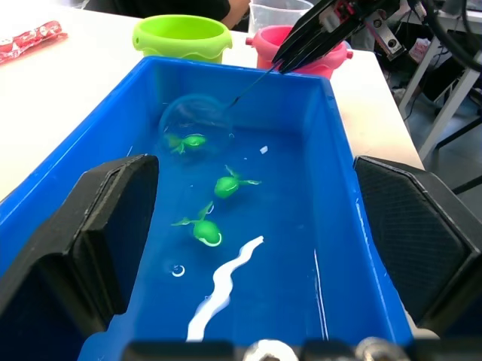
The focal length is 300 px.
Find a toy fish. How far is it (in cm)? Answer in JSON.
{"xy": [193, 141], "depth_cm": 29.8}
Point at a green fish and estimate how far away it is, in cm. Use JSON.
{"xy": [206, 231], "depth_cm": 21.4}
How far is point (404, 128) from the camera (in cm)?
42.2
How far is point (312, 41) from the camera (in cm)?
26.9
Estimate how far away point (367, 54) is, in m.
0.625
